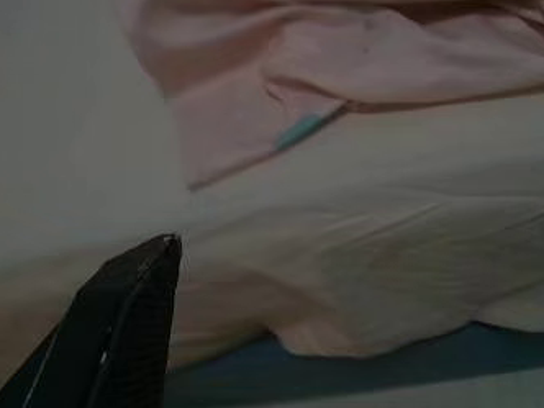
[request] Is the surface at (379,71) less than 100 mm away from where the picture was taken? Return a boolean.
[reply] False
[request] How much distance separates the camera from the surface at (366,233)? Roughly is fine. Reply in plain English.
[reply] The depth at the surface at (366,233) is 381 mm.
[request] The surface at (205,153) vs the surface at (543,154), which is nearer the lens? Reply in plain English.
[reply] The nearer to the camera, of the surface at (205,153) and the surface at (543,154), is the surface at (543,154).
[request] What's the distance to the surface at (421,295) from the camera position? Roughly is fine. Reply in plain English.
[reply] The surface at (421,295) appears at a camera distance of 436 mm.
